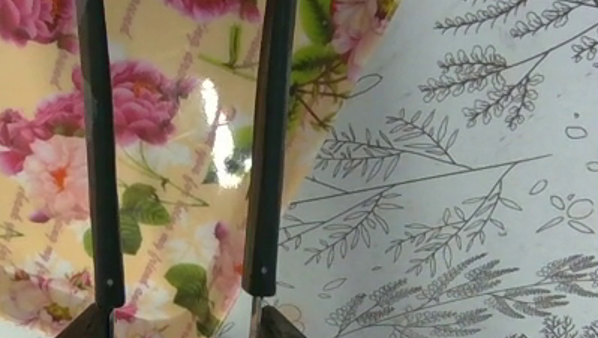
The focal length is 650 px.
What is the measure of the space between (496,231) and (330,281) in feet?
0.19

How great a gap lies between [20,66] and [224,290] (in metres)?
0.10

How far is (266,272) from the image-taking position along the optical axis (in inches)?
5.68

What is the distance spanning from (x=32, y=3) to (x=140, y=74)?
1.45 inches

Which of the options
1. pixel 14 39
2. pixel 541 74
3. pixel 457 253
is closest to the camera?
pixel 14 39

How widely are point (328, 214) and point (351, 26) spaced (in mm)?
67

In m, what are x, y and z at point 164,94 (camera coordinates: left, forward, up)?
(0.042, 0.199, 0.023)

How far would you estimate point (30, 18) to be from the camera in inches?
7.20

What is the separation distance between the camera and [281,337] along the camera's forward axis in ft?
0.37

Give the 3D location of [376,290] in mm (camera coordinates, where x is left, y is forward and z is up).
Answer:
(-28, 244, -45)

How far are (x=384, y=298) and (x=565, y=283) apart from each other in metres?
0.06

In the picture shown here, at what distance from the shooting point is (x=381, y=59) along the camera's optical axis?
205 millimetres

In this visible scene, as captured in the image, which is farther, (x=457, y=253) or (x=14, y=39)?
(x=457, y=253)

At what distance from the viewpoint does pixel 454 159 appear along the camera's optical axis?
0.729 feet

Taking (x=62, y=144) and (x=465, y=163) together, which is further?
(x=465, y=163)

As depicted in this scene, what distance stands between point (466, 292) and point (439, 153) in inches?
2.33

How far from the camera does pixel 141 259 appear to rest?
0.743 feet

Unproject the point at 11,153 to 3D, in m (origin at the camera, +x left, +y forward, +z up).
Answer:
(0.094, 0.202, 0.006)

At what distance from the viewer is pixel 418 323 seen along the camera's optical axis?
25.3cm

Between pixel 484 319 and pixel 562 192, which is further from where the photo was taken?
pixel 484 319

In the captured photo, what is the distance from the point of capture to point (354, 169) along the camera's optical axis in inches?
8.70

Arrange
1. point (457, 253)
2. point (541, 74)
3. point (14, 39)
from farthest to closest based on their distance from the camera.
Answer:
point (457, 253) → point (541, 74) → point (14, 39)

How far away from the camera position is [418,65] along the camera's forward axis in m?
0.21
